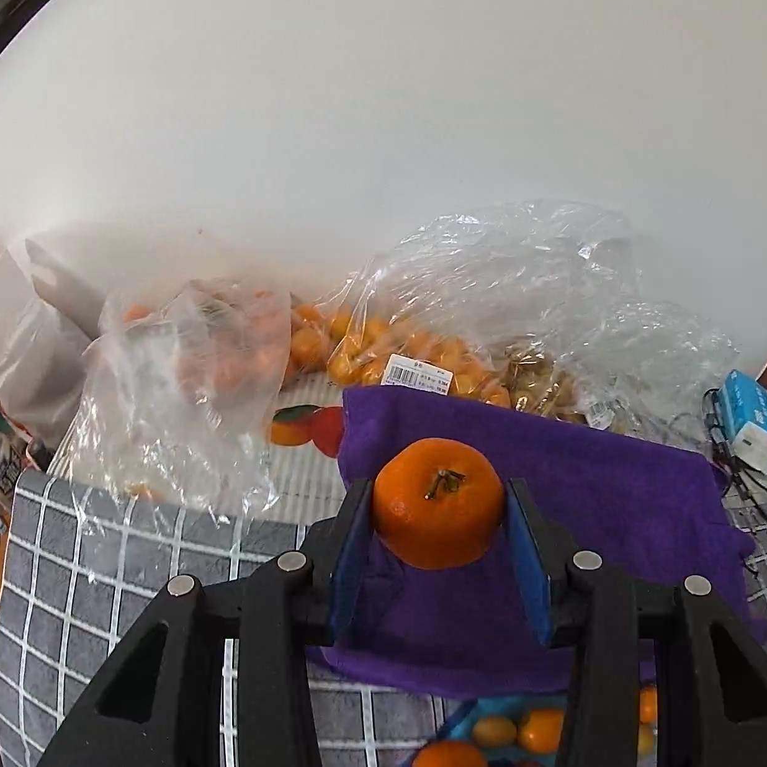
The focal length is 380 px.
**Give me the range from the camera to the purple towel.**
20.2 centimetres

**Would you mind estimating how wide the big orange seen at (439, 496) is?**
3.7 centimetres

